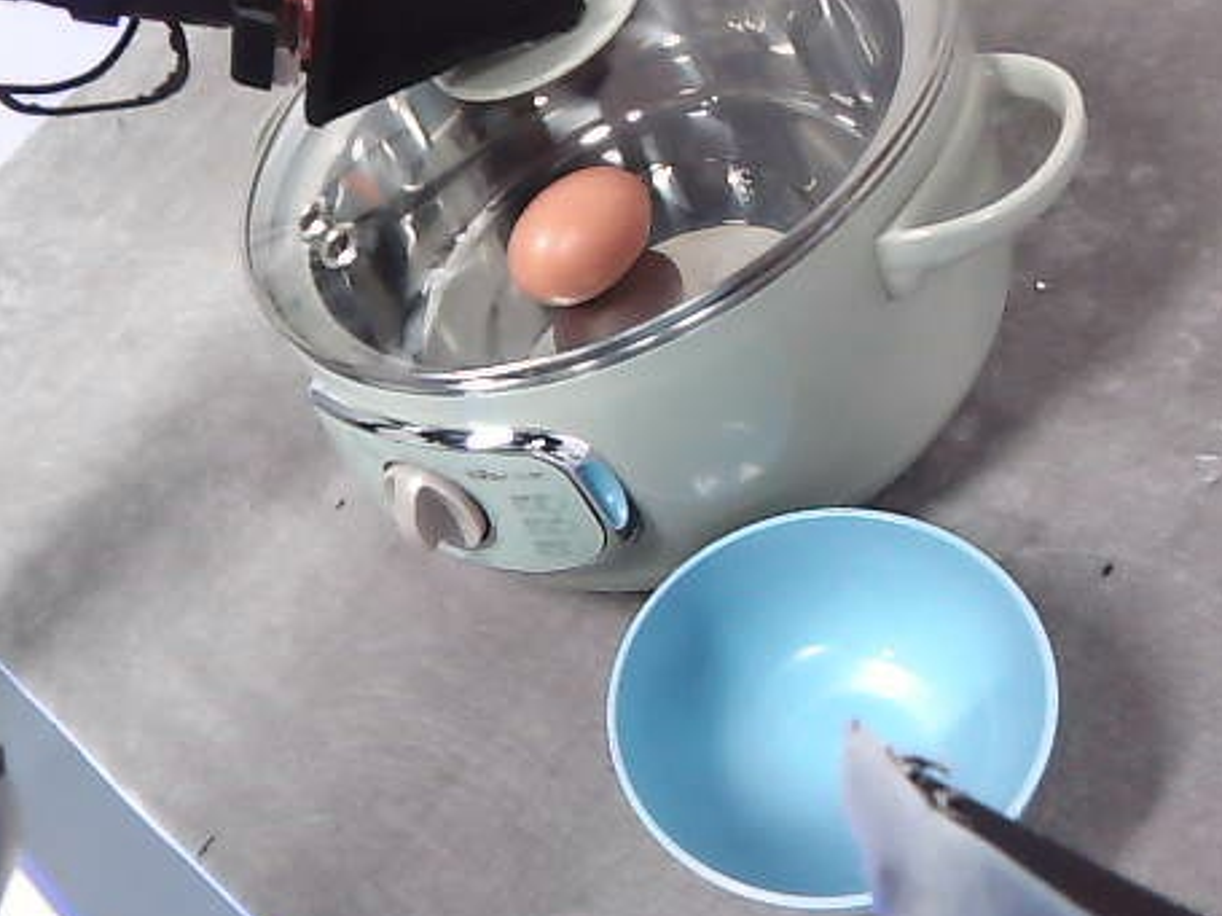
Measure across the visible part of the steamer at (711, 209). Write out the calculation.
Real size ≈ 22.0 cm
Opposite edges: (333, 439), (974, 51)
Size in the image = √((974 − 333)² + (439 − 51)²) = 749 px
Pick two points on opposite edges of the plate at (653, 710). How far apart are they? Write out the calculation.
Real size ≈ 12.1 cm
Opposite edges: (636, 815), (1021, 589)
Size in the image = √((1021 − 636)² + (815 − 589)²) = 446 px
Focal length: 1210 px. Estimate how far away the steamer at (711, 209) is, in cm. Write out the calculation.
Distance from the camera = focal length × real size / size in the image = 1210 × 22.0 / 749 = 35.5 cm
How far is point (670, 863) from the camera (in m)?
0.385
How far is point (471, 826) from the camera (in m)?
0.423
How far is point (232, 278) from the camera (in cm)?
66.7
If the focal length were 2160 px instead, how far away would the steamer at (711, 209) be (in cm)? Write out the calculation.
Distance from the camera = focal length × real size / size in the image = 2160 × 22.0 / 749 = 63.4 cm
